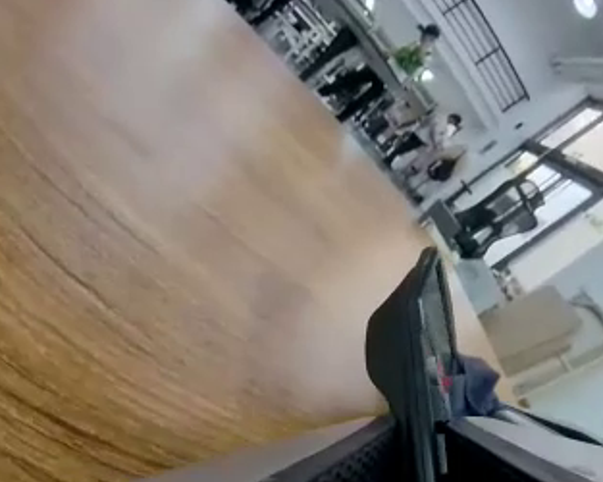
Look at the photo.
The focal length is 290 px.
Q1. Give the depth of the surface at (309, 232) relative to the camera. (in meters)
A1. about 0.264 meters

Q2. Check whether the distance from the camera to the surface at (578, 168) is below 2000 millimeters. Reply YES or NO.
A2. NO

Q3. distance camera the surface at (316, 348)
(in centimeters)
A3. about 17.2 centimeters

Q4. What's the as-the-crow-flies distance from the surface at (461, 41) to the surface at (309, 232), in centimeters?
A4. about 683.7 centimeters

